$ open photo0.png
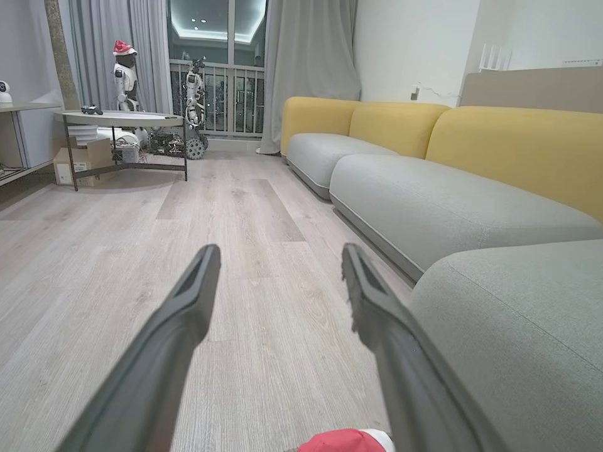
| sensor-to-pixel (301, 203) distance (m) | 1.97 |
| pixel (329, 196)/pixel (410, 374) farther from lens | pixel (329, 196) |
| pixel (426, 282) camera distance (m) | 0.65 |
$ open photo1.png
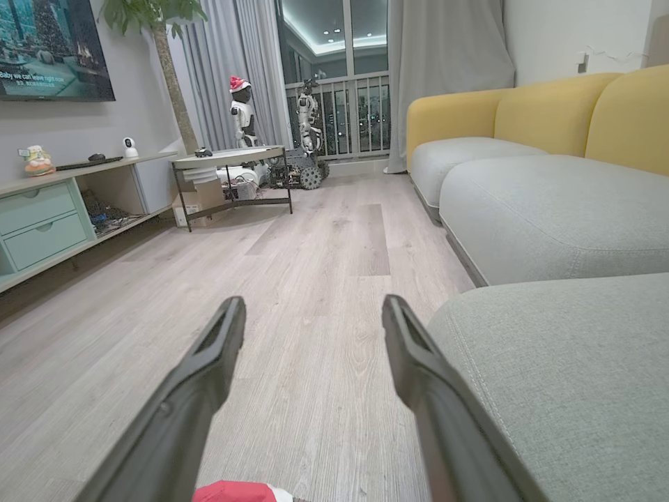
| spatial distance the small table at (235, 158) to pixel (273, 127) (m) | 1.74 |
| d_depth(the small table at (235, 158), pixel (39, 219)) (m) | 0.61 |
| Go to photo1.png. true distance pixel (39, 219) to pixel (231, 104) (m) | 2.19 |
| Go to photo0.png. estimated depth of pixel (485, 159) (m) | 1.50 |
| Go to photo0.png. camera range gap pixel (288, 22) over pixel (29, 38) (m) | 1.18 |
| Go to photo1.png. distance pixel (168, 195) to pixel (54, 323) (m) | 1.20 |
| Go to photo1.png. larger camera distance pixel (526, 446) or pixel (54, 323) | pixel (54, 323) |
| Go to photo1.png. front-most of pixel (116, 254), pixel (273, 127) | pixel (116, 254) |
